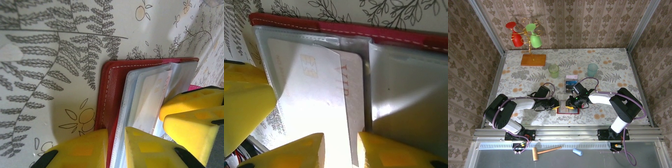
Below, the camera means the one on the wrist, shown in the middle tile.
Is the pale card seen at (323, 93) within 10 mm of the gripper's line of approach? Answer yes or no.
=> No.
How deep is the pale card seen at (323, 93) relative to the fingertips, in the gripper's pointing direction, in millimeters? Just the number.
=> 15
